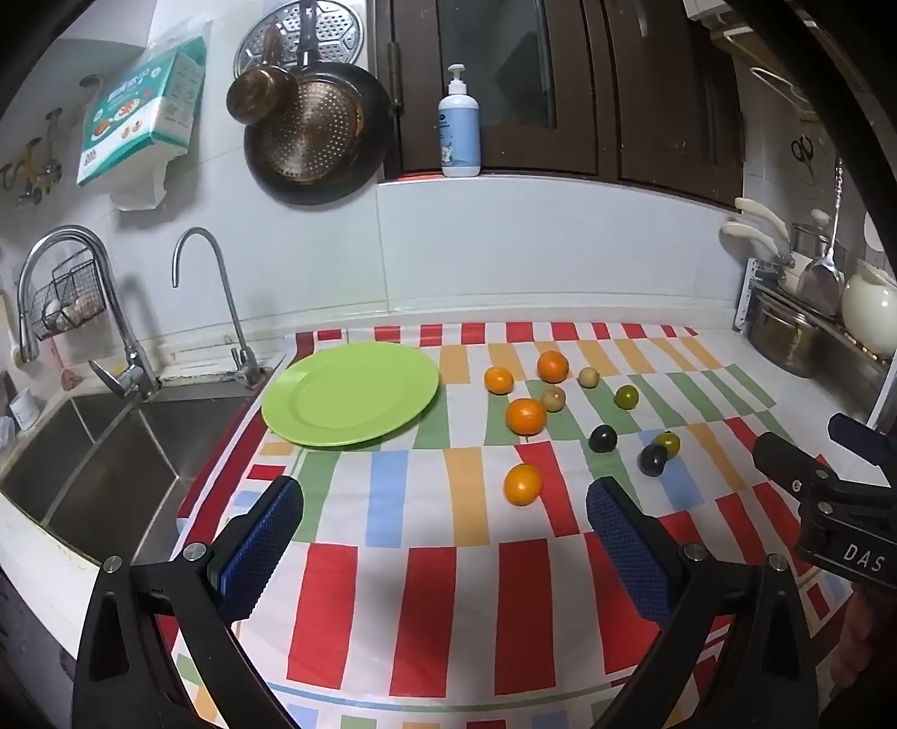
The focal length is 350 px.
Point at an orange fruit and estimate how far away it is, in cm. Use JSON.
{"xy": [525, 416], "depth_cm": 32.4}
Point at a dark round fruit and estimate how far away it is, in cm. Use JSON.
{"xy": [602, 441], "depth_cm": 30.2}
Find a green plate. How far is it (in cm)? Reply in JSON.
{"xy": [350, 393], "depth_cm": 41.5}
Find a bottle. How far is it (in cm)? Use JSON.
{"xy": [459, 110], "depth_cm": 37.9}
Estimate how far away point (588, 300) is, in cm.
53.7
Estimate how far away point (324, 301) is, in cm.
52.7
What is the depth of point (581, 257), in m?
0.502
